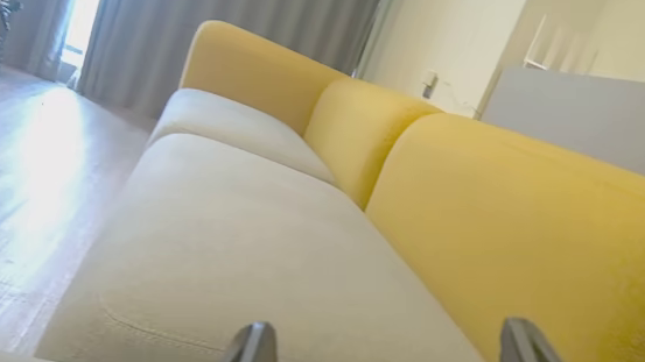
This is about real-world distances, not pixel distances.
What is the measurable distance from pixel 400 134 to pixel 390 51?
1.551 metres

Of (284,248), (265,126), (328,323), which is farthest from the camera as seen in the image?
(265,126)

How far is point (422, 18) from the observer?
2.851 meters

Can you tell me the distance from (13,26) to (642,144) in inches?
130.12

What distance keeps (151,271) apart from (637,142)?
103.6cm

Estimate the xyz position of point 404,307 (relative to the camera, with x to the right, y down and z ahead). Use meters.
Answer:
(0.120, 0.187, 0.823)

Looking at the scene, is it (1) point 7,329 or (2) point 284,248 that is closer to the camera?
(2) point 284,248

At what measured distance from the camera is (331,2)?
3724mm

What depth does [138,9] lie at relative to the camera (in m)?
3.541

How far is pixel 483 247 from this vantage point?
3.274ft

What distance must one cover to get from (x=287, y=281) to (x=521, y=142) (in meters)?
0.644

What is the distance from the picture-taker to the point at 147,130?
10.715 feet

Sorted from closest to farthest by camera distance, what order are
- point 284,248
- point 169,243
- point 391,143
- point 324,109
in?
point 169,243 → point 284,248 → point 391,143 → point 324,109

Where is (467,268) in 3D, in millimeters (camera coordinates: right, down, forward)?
(265, 158, 1021)

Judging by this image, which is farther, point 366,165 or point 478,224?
point 366,165

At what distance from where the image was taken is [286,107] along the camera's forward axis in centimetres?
288.6

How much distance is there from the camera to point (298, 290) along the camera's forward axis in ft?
2.350

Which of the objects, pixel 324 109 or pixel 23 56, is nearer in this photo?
pixel 324 109

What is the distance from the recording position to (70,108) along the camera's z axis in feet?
9.874

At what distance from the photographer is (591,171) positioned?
2.931 feet

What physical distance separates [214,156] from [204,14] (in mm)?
2467

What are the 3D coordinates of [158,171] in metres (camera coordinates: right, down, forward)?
(-0.305, -0.013, 1.124)

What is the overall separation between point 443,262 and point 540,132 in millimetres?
651
